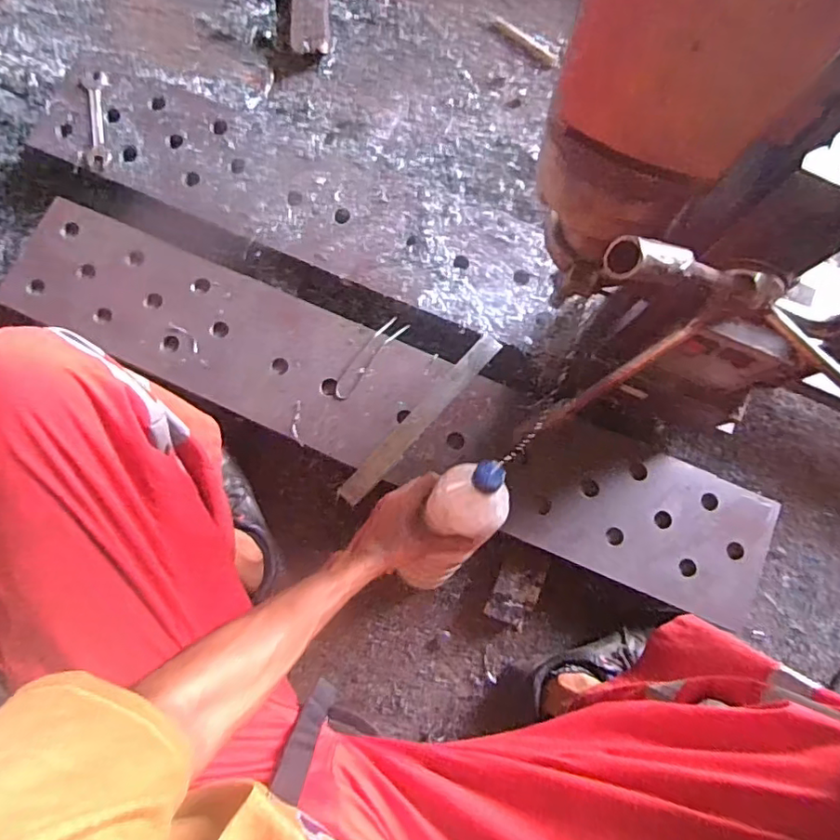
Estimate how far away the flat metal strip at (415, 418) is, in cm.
81.3
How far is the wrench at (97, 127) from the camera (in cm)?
88.9
